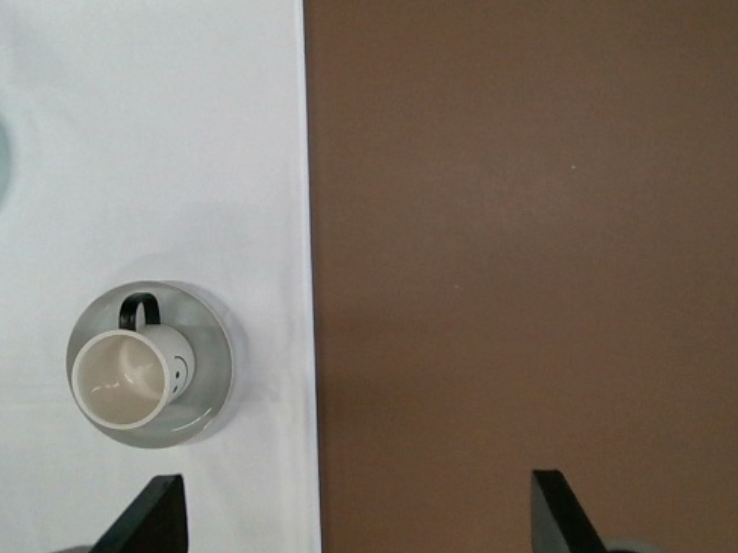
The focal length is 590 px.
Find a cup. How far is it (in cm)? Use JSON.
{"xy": [132, 368], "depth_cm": 60.5}
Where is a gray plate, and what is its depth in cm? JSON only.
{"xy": [187, 417], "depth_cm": 64.6}
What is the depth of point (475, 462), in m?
0.642
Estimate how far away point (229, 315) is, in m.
0.647
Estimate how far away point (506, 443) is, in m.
0.639
